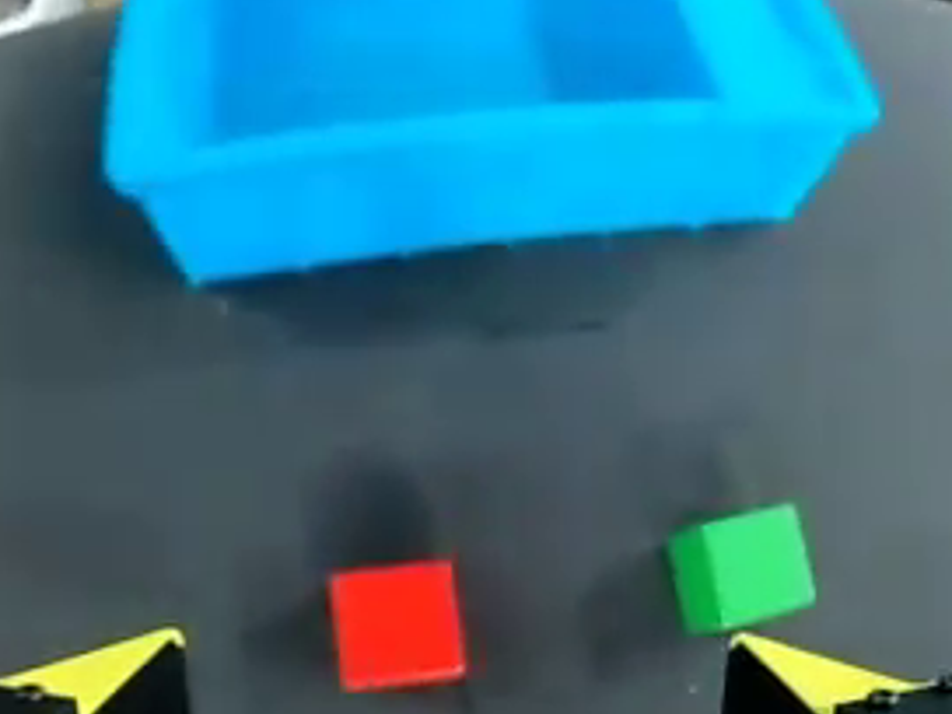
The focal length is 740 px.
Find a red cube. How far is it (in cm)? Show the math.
Position in the image: (397, 624)
Opposite edges: (332, 635), (461, 619)
Apparent span = sqrt((461 - 332)**2 + (635 - 619)**2) = 130 px
Actual span ~ 3.3 cm
Depth = focal length * actual span / apparent span = 740 * 3.3 / 130 = 18.8 cm
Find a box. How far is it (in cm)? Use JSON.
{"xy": [477, 43], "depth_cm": 28.0}
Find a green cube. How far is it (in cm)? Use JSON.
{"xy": [740, 561], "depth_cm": 18.6}
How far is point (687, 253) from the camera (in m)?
0.252
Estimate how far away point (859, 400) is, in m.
0.236
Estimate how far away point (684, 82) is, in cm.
27.9
